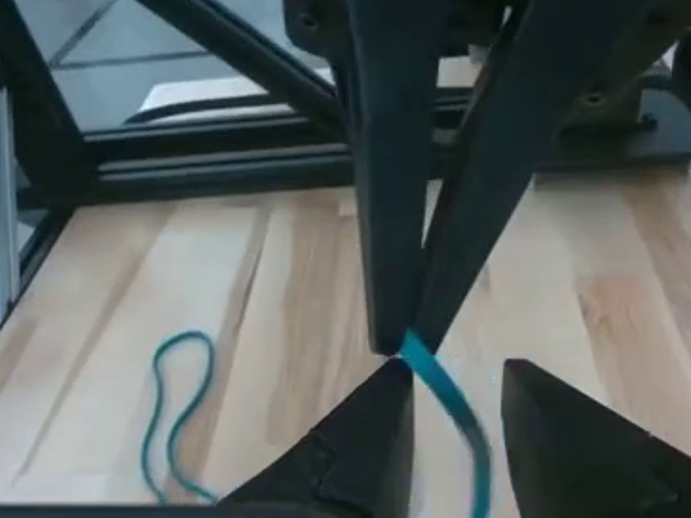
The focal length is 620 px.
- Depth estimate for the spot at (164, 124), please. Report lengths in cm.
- 47.3 centimetres
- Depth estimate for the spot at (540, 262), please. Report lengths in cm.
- 33.4 centimetres
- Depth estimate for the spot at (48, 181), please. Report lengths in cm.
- 43.2 centimetres
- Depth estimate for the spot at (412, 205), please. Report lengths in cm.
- 9.6 centimetres
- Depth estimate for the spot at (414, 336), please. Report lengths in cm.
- 9.6 centimetres
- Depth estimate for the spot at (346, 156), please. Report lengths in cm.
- 41.0 centimetres
